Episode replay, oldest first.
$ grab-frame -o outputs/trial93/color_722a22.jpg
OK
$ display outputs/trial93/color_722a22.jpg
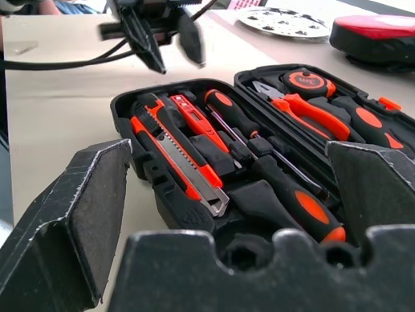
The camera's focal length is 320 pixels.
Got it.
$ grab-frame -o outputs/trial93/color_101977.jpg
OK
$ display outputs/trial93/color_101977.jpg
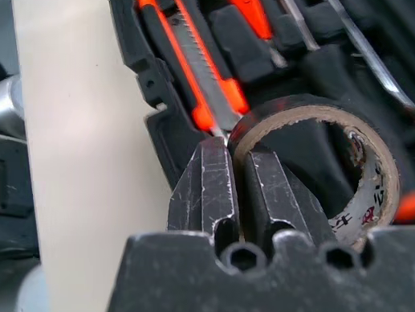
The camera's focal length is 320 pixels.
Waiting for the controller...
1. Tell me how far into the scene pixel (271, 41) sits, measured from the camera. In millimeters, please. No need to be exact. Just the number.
169
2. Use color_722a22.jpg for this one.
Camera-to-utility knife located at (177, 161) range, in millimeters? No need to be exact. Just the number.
254
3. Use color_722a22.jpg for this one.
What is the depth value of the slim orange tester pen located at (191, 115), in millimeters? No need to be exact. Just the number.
315
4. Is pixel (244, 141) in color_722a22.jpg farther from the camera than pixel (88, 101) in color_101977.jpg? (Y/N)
Y
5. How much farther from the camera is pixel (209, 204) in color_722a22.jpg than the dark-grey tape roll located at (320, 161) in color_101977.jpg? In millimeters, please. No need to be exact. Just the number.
87
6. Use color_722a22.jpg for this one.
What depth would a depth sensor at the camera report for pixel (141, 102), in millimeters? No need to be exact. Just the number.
313
